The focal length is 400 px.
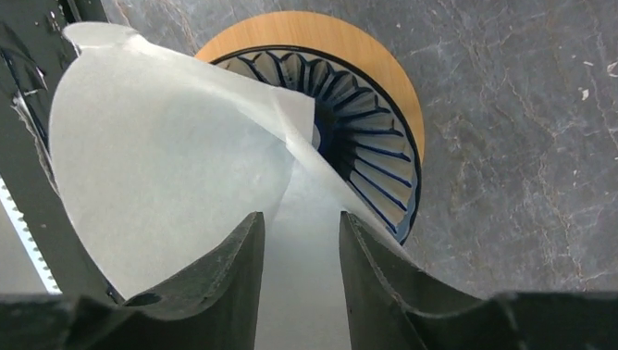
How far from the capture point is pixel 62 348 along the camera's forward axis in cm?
3.3

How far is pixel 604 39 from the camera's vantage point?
0.971ft

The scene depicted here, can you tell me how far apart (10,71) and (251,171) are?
30.5 cm

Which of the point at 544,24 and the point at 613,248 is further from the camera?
the point at 613,248

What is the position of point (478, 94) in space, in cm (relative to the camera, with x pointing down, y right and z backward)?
(-6.3, 13.4, -31.4)

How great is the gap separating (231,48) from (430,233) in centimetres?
25.8

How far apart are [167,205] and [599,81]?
0.334 m

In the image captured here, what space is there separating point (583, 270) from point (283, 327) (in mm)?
340

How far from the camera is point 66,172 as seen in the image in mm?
117

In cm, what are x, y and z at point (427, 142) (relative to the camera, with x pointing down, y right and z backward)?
(-2.7, 9.8, -32.9)

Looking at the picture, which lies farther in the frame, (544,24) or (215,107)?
(544,24)

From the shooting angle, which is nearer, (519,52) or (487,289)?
(519,52)

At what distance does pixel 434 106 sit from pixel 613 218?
0.190 meters

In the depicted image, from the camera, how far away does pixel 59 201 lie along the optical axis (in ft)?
1.177

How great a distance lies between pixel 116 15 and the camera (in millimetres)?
308

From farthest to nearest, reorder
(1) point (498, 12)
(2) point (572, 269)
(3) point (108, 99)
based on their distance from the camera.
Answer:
(2) point (572, 269) → (1) point (498, 12) → (3) point (108, 99)

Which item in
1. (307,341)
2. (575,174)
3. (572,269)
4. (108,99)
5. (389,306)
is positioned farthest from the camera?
(572,269)

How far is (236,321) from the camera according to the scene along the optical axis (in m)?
0.091

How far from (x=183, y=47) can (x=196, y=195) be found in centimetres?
21.9

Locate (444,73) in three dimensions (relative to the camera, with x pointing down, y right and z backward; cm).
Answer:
(-7.9, 10.5, -31.0)

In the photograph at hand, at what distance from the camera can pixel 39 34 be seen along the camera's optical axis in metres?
0.314

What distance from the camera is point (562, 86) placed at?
1.014ft

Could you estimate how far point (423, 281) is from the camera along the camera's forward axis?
0.083 metres
